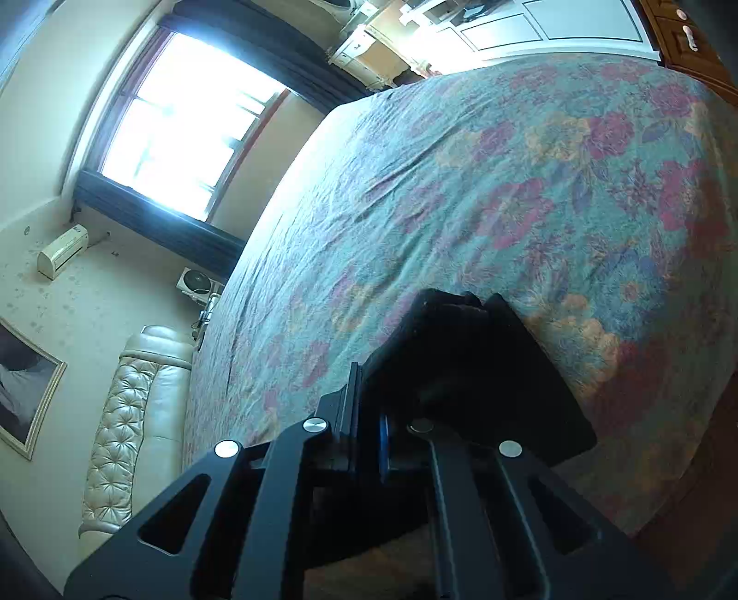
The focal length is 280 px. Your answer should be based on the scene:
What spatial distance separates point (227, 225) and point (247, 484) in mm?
3489

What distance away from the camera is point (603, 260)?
0.458 ft

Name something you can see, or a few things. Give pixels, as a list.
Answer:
- black pants [466, 365]
- cream sofa [134, 420]
- bright window [185, 125]

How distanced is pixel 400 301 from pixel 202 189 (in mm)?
3494

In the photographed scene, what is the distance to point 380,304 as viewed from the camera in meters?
0.313

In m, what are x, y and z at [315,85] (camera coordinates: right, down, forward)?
(-0.573, -2.247, 2.325)

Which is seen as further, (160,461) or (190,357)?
(190,357)

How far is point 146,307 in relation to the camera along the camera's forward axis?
2216 millimetres

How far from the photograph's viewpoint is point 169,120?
2.188 m

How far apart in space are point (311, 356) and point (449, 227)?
25.5cm

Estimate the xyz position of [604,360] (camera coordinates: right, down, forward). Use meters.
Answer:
(0.139, 0.036, 0.123)

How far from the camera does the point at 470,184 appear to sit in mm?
267

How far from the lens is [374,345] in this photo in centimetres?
29.5

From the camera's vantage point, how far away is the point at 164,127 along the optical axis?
7.245 ft

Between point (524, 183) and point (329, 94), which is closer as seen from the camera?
point (524, 183)

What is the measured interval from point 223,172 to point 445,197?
337.4cm

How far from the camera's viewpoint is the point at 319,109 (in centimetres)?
252.4

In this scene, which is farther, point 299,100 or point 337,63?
point 299,100
